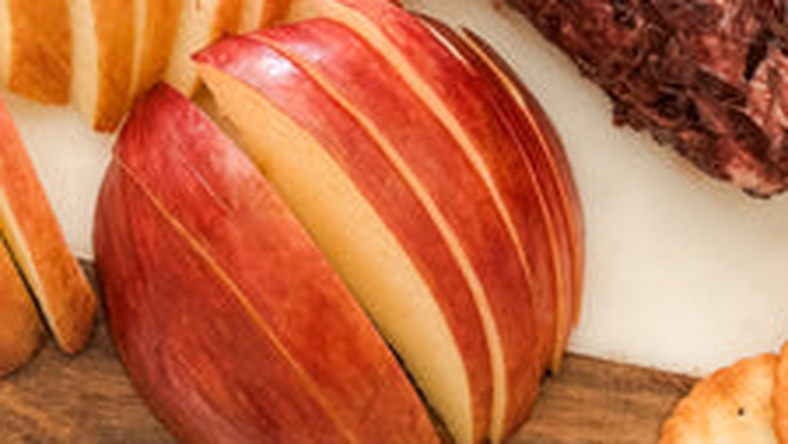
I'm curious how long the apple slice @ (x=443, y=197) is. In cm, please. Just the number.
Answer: 7.8
